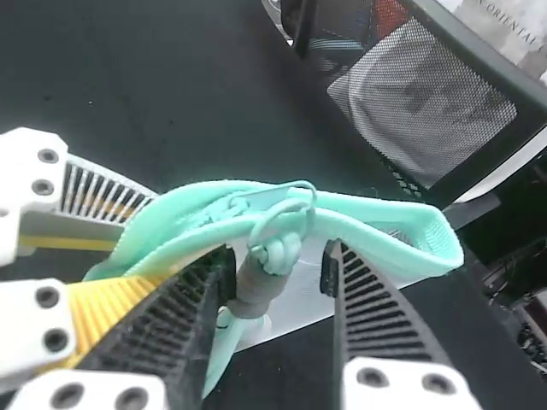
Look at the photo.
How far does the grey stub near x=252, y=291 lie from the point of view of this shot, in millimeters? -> About 135 mm from the camera.
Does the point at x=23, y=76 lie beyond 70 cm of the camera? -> no
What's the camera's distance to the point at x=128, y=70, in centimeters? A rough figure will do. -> The point at x=128, y=70 sits about 45 cm away.
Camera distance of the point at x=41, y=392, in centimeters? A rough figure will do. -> That's 7 cm.
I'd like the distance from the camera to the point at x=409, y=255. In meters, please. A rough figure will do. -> Looks like 0.15 m.
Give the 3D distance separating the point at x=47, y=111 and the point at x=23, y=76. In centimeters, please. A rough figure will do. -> Straight line: 5 cm.
